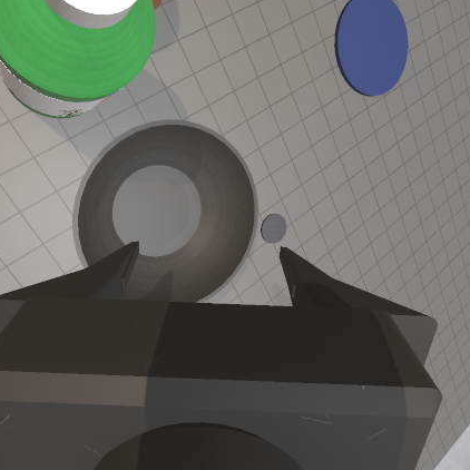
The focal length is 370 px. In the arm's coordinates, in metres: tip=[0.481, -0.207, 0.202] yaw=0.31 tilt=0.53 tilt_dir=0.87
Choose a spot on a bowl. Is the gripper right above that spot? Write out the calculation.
Bowl: at (168, 209)
Going straight down, the gripper lands at: (144, 214)
Error right in the image ~ 0.018 m
Error up in the image ~ 0.003 m
Image right, in the arm's axes = (cos(yaw), sin(yaw)) = (cos(0.31), sin(0.31)) = (0.952, 0.305)
Image up, in the arm's axes = (-sin(yaw), cos(yaw)) = (-0.305, 0.952)
Move = error right * image right + error up * image up = 0.018 * (0.952, 0.305) + 0.003 * (-0.305, 0.952) = (0.016, 0.008) m
New position = tip + move = (0.481, -0.207) + (0.016, 0.008) = (0.497, -0.199) m
Distance to move = sqrt(0.016**2 + 0.008**2) = 0.018 m
Lined up (within 0.02 m)? 0.018 < 0.02, so yes
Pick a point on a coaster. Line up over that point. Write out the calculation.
Coaster: at (371, 43)
Going straight down, the gripper lands at: (144, 214)
Error right in the image ~ 0.209 m
Error up in the image ~ 0.148 m
Image right, in the arm's axes = (cos(yaw), sin(yaw)) = (cos(0.31), sin(0.31)) = (0.952, 0.305)
Image up, in the arm's axes = (-sin(yaw), cos(yaw)) = (-0.305, 0.952)
Move = error right * image right + error up * image up = 0.209 * (0.952, 0.305) + 0.148 * (-0.305, 0.952) = (0.154, 0.205) m
New position = tip + move = (0.481, -0.207) + (0.154, 0.205) = (0.635, -0.002) m
Distance to move = sqrt(0.154**2 + 0.205**2) = 0.256 m
Lined up to begin with (within 0.02 m)? 0.256 >= 0.02, so no
